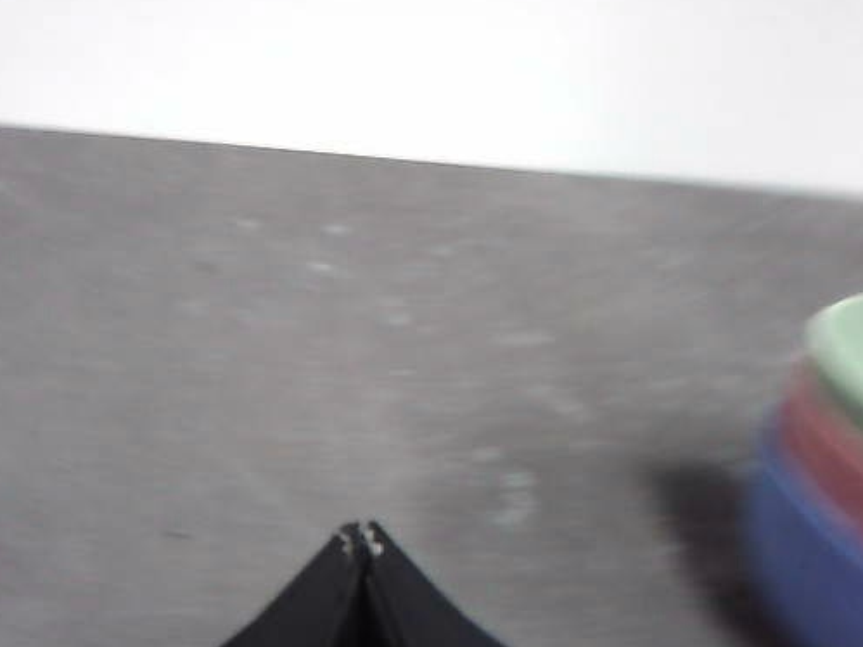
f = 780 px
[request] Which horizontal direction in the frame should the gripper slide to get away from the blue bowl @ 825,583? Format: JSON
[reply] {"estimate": "left"}
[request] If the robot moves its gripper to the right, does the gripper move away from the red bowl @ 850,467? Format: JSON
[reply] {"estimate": false}
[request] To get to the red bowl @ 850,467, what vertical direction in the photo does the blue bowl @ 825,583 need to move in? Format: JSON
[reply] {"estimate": "up"}
